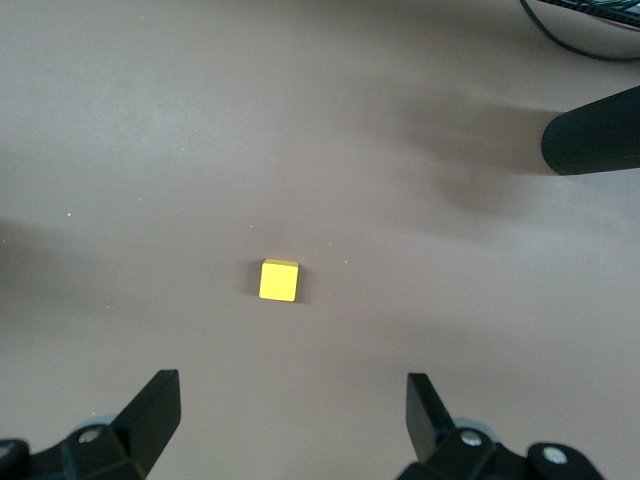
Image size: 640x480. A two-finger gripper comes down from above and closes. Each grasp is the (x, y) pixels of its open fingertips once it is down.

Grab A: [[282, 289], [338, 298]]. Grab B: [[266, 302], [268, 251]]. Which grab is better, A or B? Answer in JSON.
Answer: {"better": "B", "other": "finger_hits_object"}

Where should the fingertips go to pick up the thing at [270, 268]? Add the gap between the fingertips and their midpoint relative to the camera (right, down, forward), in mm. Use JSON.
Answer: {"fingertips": [[256, 275], [303, 281]], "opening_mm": 68, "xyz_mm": [-61, 53, 557]}

